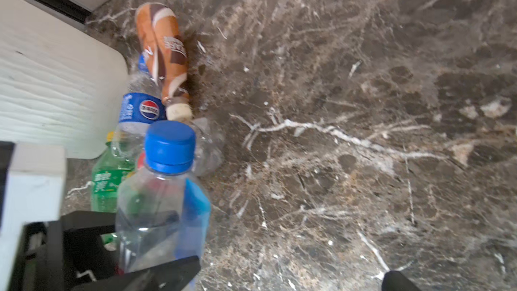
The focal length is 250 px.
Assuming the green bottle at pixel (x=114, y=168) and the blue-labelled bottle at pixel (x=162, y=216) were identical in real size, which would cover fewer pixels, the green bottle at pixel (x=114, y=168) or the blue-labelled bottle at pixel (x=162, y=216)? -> the green bottle
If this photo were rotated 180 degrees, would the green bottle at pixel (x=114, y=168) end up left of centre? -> no
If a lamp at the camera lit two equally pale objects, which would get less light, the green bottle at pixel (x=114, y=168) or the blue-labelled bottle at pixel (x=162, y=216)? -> the green bottle
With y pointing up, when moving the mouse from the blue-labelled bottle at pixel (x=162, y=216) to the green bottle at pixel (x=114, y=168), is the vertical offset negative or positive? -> positive
